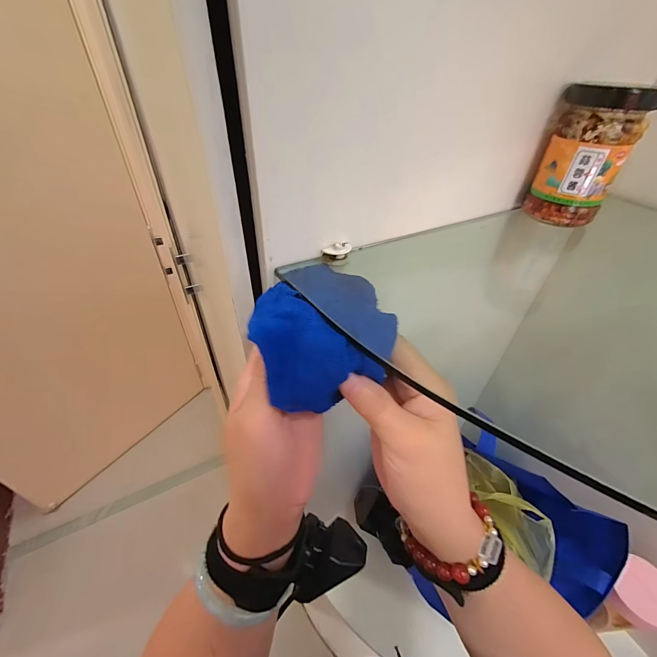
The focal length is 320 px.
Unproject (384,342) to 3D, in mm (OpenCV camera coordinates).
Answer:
(34, 8, 193)

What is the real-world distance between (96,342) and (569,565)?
1.911 m

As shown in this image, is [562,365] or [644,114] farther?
[562,365]

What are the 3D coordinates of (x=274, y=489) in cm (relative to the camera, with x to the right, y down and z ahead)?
(-3.1, 9.4, 18.5)

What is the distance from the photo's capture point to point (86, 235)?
1.577 metres

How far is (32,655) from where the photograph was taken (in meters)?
1.062

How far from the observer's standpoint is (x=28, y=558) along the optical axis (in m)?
1.161

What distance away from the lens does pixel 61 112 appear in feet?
4.893

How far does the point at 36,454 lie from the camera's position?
1.327 meters

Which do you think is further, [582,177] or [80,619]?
[80,619]

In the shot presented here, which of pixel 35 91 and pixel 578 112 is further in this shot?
pixel 35 91

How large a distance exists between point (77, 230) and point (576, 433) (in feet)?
6.638

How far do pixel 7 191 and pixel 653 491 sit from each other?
207.5 cm

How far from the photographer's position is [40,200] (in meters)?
1.374

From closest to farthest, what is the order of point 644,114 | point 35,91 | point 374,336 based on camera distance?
1. point 374,336
2. point 644,114
3. point 35,91

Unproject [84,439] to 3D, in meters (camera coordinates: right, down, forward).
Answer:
(-1.166, 0.532, 1.522)

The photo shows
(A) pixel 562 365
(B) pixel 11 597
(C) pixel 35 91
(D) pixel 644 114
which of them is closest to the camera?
(D) pixel 644 114

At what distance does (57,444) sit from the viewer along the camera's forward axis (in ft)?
4.603

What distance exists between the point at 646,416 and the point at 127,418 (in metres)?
2.024

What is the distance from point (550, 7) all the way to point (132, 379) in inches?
81.43

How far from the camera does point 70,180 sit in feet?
5.044

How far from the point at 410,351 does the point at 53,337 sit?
1.738 metres

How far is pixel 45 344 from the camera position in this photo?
1360 mm
